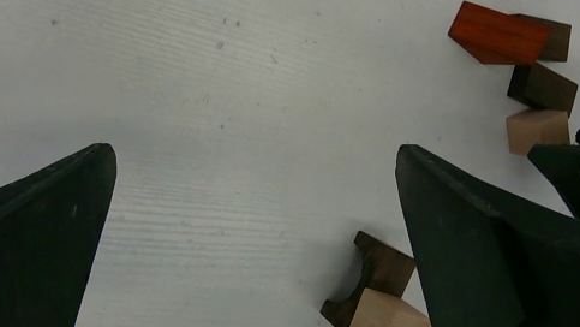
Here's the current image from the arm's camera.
Which side edge, right or left, would the tan cube at [528, 126] leave the frame through if it took the shortest horizontal path out? -> right
If the camera panned left, would the red block at [497, 36]'s distance from the centre of the view grow? -> yes
To group a napkin with the tan cube at [528, 126], which side of the photo, right or left, should it be placed on? -> right
